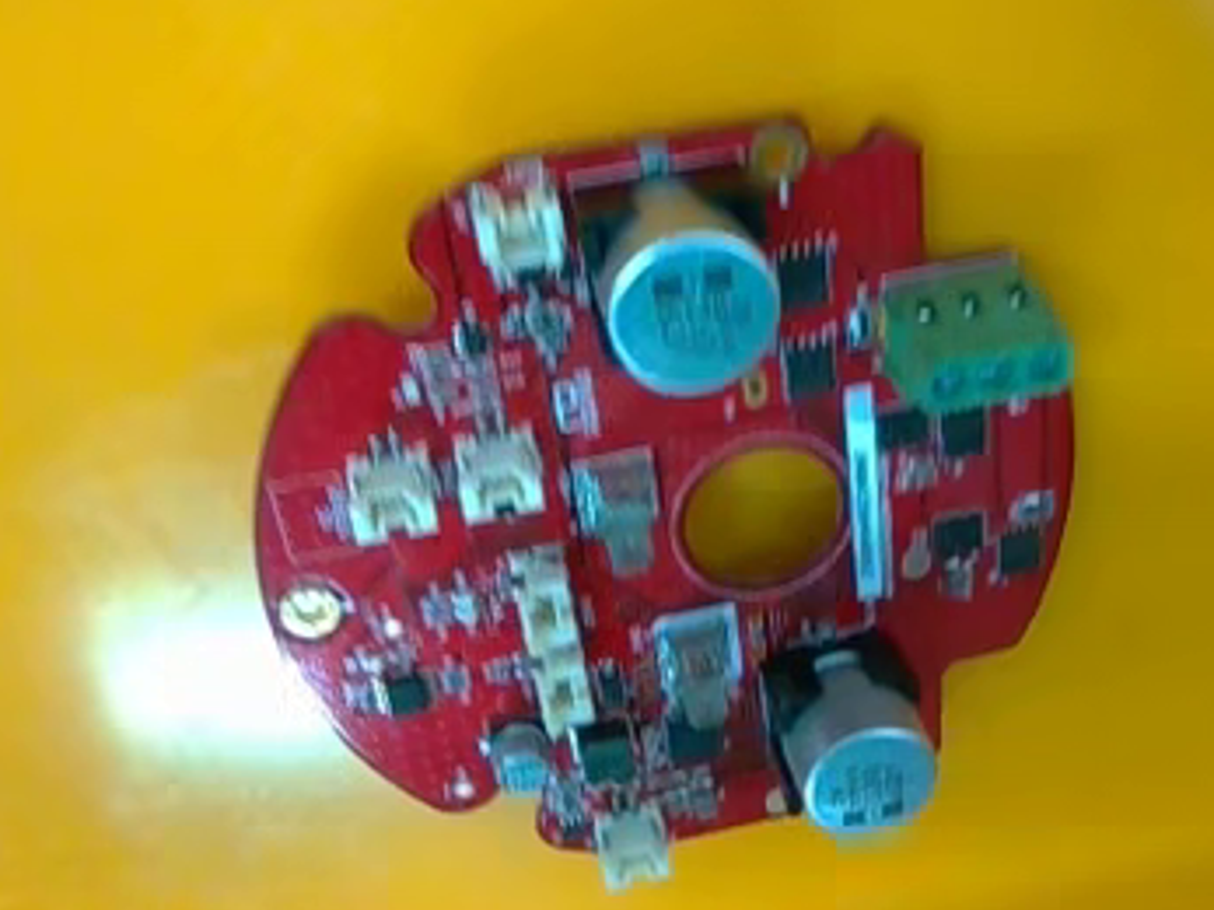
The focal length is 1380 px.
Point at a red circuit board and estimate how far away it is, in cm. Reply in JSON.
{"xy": [414, 652], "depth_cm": 15.5}
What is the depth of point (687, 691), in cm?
16.1
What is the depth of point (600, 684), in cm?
15.8
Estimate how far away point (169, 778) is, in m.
0.177
